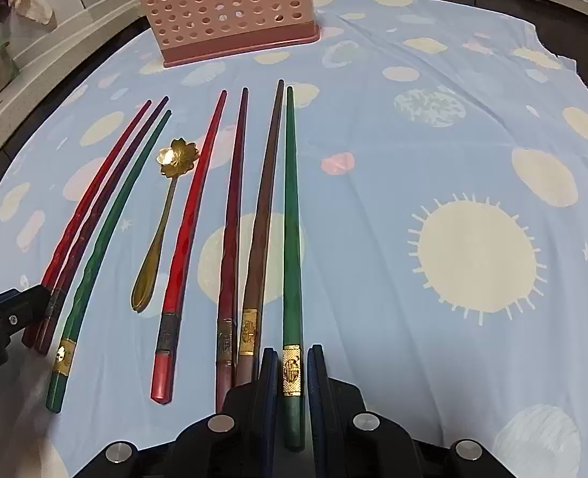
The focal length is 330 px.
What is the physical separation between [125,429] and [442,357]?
13.5 cm

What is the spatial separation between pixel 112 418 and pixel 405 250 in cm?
15.2

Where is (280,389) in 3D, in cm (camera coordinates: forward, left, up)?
(11.6, 0.5, -5.6)

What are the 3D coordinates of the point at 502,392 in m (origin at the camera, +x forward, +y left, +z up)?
(0.099, -0.080, -0.056)

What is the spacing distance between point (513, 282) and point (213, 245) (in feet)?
0.47

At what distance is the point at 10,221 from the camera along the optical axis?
0.23 metres

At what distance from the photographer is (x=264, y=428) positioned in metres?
0.07

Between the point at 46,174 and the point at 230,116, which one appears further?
the point at 46,174

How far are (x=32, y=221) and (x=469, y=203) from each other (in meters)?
0.31

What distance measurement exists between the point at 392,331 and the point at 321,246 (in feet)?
0.17

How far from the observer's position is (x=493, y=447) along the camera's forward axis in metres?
0.09

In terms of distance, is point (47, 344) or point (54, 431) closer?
point (54, 431)

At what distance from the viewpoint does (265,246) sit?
0.16 meters

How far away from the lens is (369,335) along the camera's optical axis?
123 millimetres

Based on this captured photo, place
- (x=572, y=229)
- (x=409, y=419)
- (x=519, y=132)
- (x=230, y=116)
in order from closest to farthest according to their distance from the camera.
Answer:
(x=409, y=419) → (x=572, y=229) → (x=519, y=132) → (x=230, y=116)

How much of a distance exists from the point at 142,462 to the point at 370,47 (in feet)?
1.14

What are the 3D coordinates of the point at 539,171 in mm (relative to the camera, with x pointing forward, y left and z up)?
(162, -151, 47)

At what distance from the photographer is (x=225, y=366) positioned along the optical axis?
4.86 inches

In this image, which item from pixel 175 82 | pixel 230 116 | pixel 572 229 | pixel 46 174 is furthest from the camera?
pixel 175 82

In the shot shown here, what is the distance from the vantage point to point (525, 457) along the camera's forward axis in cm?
8.1

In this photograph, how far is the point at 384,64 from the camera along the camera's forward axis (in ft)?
0.84

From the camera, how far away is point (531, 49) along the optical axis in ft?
0.93
